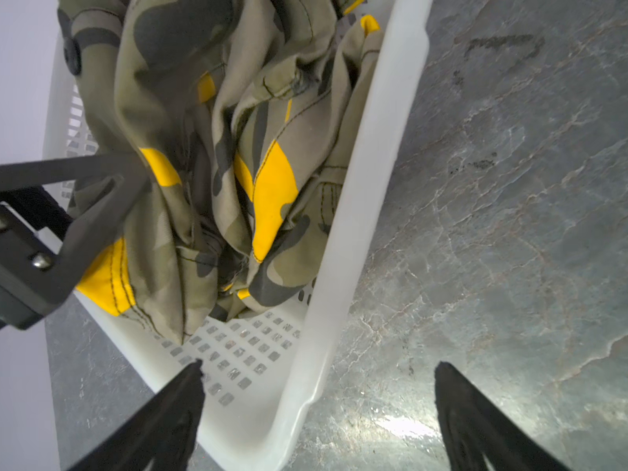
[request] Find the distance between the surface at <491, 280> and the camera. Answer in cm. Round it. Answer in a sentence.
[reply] The surface at <491, 280> sits 17 cm from the camera.
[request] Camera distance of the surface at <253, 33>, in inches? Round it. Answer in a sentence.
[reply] The estimated depth of the surface at <253, 33> from the camera is 6 in.
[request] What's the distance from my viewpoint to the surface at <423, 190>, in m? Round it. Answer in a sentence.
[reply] In camera coordinates, the surface at <423, 190> has a depth of 0.19 m.
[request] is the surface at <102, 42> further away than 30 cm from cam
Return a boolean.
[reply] false
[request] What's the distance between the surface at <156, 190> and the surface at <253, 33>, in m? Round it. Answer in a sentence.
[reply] The direct distance between the surface at <156, 190> and the surface at <253, 33> works out to 0.10 m.
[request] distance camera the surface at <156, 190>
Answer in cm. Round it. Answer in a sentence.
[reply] The surface at <156, 190> lies at roughly 15 cm from the camera.
